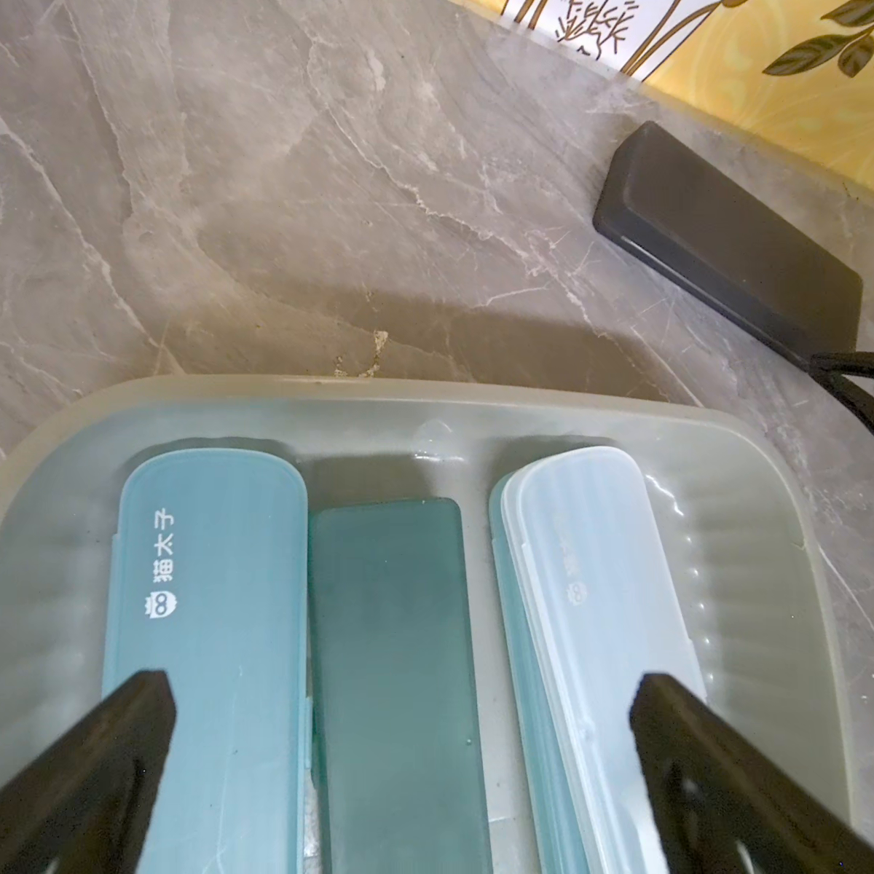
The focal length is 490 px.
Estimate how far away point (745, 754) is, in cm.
7.2
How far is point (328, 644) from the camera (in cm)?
20.3
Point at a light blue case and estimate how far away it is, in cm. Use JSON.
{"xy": [207, 617], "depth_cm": 19.1}
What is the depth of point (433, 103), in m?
0.295
